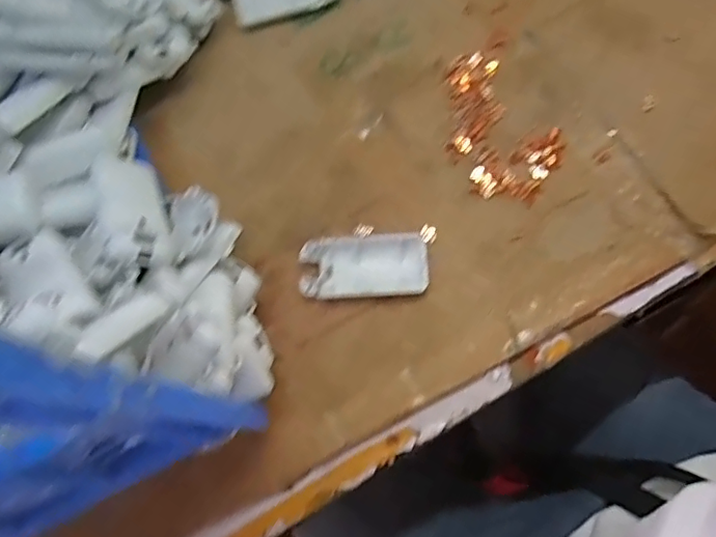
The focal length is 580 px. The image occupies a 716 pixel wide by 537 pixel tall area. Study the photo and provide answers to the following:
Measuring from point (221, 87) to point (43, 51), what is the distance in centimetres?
14.1

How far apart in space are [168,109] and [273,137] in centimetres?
9.3

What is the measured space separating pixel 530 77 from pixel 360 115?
145mm

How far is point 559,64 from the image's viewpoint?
0.48 metres

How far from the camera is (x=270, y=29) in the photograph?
52.8 centimetres

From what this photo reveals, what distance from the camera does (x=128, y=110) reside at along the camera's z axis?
0.47 metres

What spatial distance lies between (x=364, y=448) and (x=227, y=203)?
0.22m

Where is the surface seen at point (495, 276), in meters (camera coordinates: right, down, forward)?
(0.103, 0.006, 0.437)

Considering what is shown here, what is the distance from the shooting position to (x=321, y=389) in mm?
424

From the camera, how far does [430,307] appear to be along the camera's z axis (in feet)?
1.41

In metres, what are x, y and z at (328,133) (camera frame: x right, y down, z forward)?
(-0.025, -0.114, 0.488)

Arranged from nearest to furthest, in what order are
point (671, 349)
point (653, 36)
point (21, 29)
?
1. point (21, 29)
2. point (653, 36)
3. point (671, 349)

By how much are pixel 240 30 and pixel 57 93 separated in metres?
0.17

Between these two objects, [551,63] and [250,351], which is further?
[551,63]

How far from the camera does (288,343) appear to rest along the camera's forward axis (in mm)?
436

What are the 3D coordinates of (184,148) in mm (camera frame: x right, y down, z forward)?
(-141, -98, 473)

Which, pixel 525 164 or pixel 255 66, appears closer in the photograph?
pixel 525 164

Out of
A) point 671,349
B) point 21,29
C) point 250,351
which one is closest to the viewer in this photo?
point 250,351

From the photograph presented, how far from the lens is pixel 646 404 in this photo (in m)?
0.54

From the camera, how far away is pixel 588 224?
17.43 inches

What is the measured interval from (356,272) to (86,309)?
0.614 feet

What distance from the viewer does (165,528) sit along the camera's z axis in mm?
405

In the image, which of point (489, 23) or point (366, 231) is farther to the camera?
point (489, 23)
